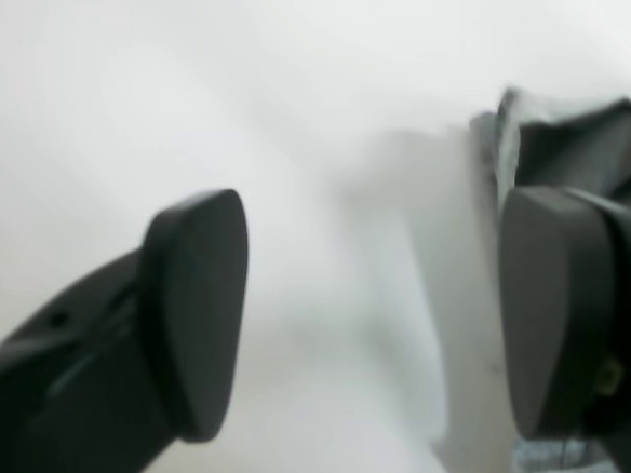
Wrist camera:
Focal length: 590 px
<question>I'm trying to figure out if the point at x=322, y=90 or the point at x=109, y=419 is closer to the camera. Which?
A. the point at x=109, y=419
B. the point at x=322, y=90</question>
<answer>A</answer>
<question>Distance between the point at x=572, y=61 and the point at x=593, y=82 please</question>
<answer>19 mm</answer>
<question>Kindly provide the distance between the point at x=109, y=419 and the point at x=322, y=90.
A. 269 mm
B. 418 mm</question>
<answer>A</answer>
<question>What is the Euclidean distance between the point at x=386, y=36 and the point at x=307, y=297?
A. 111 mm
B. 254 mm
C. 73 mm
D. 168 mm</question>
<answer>D</answer>
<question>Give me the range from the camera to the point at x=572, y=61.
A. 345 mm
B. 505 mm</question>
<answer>A</answer>
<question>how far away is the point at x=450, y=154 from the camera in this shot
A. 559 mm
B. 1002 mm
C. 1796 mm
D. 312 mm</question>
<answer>D</answer>
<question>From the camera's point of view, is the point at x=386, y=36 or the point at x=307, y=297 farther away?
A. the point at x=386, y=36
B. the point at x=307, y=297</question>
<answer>A</answer>
